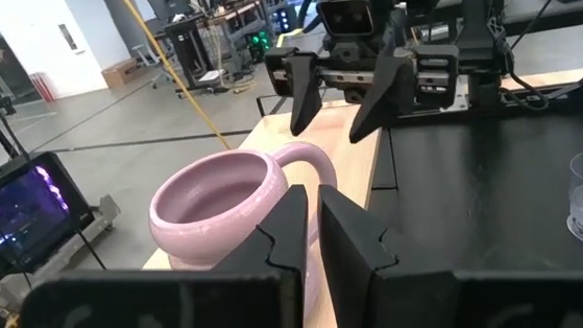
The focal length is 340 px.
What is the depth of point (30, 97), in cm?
621.2
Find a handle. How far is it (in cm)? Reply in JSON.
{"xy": [297, 150], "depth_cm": 22.0}
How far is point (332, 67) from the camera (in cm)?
33.3
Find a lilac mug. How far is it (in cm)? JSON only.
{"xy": [214, 201], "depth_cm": 22.9}
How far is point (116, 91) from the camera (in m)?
6.08
